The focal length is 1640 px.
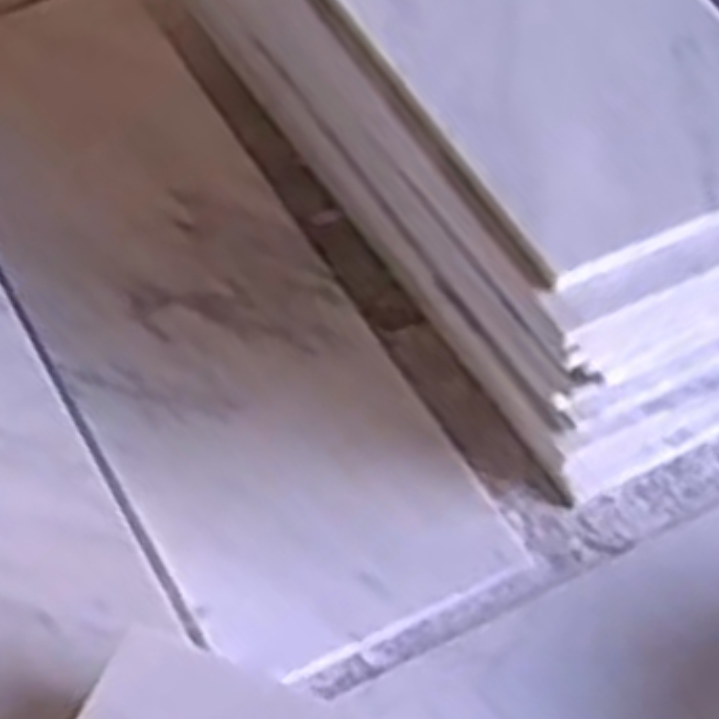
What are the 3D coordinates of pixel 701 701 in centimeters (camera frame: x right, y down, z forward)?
(15.0, 15.0, 73.1)

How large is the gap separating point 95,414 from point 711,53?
33.4cm

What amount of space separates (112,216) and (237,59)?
0.450 ft

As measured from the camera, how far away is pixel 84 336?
82.5 cm

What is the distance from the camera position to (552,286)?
0.67 m

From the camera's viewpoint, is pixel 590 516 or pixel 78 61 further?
pixel 78 61

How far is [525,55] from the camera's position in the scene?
0.74 metres

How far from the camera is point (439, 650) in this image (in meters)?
0.74

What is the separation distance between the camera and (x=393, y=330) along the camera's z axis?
856 millimetres

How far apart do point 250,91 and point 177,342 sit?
0.19 metres

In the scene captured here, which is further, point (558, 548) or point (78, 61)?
point (78, 61)

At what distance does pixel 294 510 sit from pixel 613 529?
150 millimetres

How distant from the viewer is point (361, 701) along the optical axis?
0.72 meters

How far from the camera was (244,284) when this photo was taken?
84.7cm

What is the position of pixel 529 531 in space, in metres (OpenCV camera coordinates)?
(0.080, 0.081, 0.777)

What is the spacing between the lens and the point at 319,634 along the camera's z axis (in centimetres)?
74.2

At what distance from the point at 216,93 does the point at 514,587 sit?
13.96 inches

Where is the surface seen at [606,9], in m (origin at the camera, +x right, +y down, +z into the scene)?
(0.113, -0.161, 0.760)

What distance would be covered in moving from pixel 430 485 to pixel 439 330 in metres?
0.09

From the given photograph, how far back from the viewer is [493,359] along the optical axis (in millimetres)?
785
